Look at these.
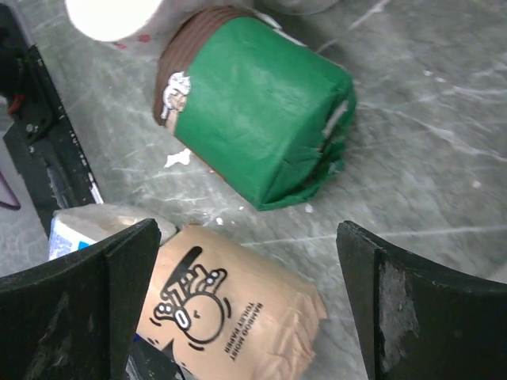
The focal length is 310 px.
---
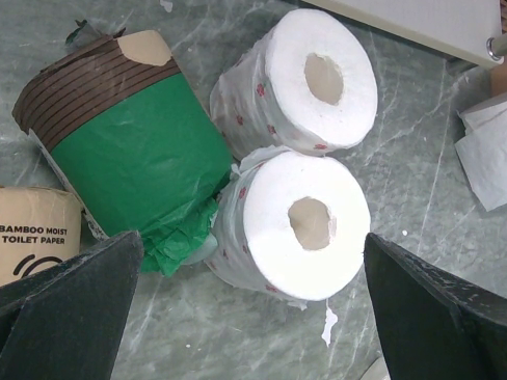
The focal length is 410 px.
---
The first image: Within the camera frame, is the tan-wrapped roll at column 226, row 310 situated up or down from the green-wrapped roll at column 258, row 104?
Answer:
down
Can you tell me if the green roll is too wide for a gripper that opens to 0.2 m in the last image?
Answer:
Nope
